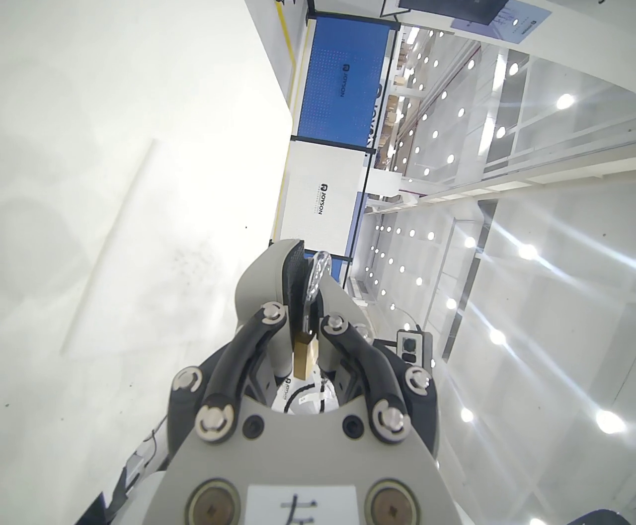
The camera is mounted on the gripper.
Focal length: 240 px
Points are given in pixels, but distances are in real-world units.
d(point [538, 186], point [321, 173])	15.4 ft
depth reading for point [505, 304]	16.5 ft
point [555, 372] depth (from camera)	12.7 ft
